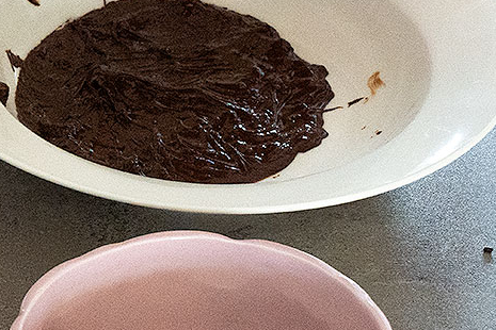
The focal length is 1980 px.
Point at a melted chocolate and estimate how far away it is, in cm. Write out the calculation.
Location: (174, 92)
Endpoints: (18, 77), (322, 108)
Size in the image = sqrt((322 - 18)^2 + (108 - 77)^2) = 306 px
Actual size ≈ 12.2 cm
Distance = focal length * actual size / size in the image = 1980 * 12.2 / 306 = 78.9 cm
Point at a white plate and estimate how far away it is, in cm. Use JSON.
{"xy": [321, 19], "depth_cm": 83.0}
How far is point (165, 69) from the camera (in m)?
0.796
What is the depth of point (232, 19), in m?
0.825
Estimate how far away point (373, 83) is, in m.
0.794
